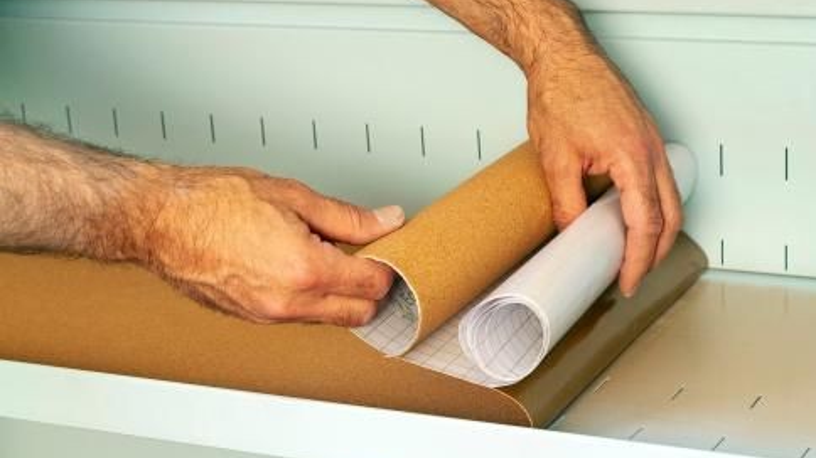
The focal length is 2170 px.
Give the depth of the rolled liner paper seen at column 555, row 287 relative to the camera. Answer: That's 123.1 centimetres.
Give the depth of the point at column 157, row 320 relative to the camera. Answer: That's 134.5 centimetres.
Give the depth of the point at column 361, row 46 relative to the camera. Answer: That's 153.4 centimetres.
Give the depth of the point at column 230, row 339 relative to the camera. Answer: That's 131.6 centimetres.
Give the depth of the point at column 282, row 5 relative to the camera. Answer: That's 154.6 centimetres.
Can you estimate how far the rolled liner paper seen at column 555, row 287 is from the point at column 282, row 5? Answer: They're about 41.6 centimetres apart.
